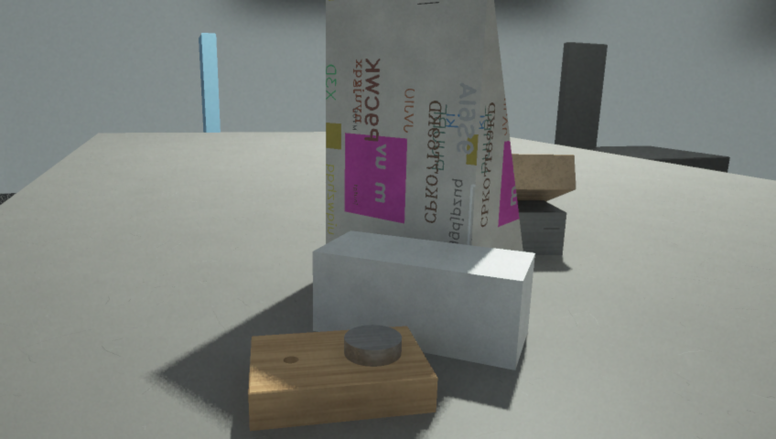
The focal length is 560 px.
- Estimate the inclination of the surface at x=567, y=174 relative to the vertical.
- Approx. 21°
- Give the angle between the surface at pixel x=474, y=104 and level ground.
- Approx. 90°
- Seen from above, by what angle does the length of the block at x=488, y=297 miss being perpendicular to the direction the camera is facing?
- Approx. 21°
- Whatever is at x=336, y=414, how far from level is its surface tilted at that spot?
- Approx. 90°
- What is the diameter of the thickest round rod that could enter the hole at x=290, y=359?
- Approx. 0.7 cm
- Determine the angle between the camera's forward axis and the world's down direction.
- Approx. 77°
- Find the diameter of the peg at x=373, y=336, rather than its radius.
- Approx. 2.6 cm
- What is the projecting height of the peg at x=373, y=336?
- Approx. 0.8 cm
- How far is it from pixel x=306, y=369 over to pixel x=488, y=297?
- Approx. 9.3 cm
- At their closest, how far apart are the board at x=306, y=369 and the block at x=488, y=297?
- Approx. 0.7 cm
